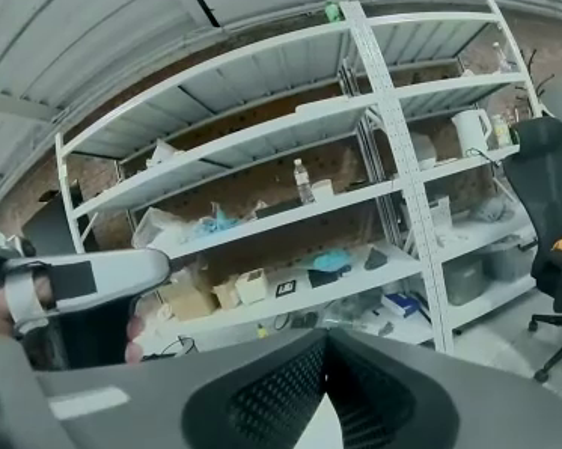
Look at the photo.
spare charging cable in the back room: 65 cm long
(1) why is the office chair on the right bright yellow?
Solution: It isn't, the chair is black.
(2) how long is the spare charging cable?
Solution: 65 cm
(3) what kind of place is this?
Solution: It looks like a workshop or storage room with a brick wall.
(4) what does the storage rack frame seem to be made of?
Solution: It seems to be made of white painted metal.
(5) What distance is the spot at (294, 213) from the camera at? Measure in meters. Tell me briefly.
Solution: Estimated at 1.01m.
